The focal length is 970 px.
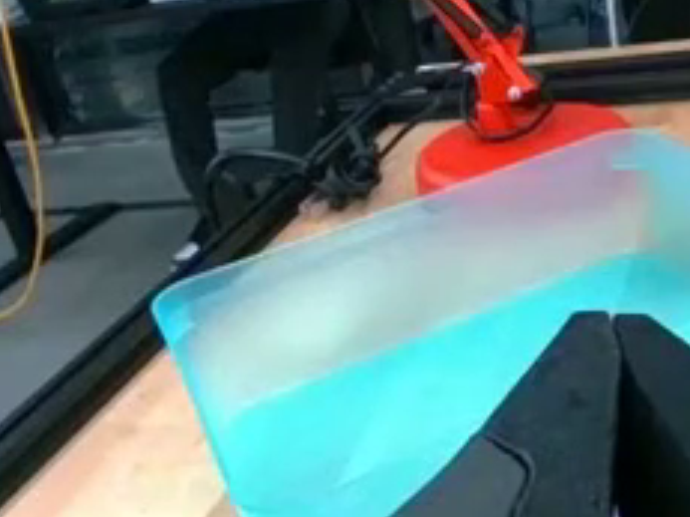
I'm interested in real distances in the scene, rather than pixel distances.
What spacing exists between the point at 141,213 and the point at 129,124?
0.783m

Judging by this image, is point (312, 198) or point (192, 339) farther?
point (312, 198)

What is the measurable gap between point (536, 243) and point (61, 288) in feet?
8.075

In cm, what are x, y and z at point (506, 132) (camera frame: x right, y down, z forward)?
(10.7, -8.3, 62.9)

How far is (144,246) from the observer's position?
2.940 metres

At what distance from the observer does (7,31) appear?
2313 millimetres

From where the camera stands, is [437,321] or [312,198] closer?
[437,321]

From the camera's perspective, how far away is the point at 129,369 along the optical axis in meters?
0.522

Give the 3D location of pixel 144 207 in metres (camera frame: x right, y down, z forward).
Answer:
(-0.618, -0.168, 3.248)

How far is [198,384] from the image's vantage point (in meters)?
0.418

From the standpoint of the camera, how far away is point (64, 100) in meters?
3.915

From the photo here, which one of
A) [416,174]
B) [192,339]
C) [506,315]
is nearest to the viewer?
[192,339]

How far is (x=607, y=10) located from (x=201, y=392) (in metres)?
0.773

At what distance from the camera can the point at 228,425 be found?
45.4cm

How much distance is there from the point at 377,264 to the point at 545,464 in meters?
0.398

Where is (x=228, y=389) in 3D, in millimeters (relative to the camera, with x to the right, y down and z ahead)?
(-50, 58, 457)

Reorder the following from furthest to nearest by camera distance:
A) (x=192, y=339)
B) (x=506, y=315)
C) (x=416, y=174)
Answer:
(x=416, y=174) → (x=506, y=315) → (x=192, y=339)

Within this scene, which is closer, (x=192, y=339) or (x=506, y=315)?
(x=192, y=339)

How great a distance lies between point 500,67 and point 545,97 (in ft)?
0.149

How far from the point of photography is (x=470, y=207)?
0.475m

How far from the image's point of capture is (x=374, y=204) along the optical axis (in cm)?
65.5

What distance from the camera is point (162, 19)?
215.5 cm

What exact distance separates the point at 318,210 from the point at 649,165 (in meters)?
0.256
